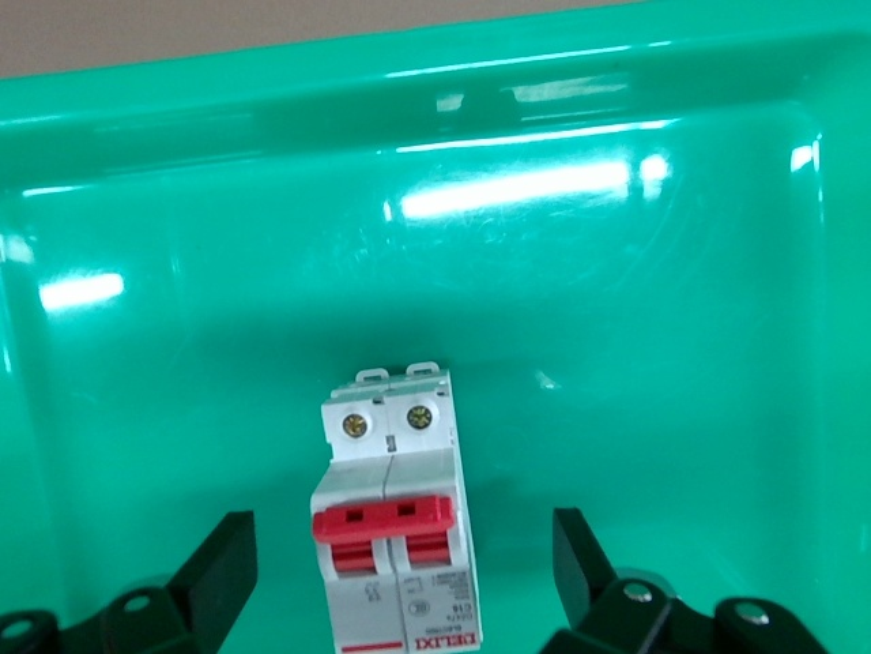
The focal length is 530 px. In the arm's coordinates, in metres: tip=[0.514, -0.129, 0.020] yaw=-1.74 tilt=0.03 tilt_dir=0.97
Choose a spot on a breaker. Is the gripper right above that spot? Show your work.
Breaker: pixel (393, 526)
Spot straight below the gripper: (404, 521)
Gap right in the picture ≈ 0.001 m
Gap up in the picture ≈ 0.017 m
Picture right, in the arm's axes = (cos(yaw), sin(yaw)) = (cos(-1.74), sin(-1.74)) = (-0.168, -0.986)
Picture up, in the arm's axes = (-sin(yaw), cos(yaw)) = (0.986, -0.168)
Move = gap right * picture right + gap up * picture up = 0.001 * (-0.168, -0.986) + 0.017 * (0.986, -0.168) = (0.017, -0.004) m
New position = tip + move = (0.514, -0.129) + (0.017, -0.004) = (0.531, -0.133) m
Distance to move = sqrt(0.017^2 + (-0.004)^2) = 0.017 m
Lined up (within 0.02 m)? 0.017 < 0.02, so yes
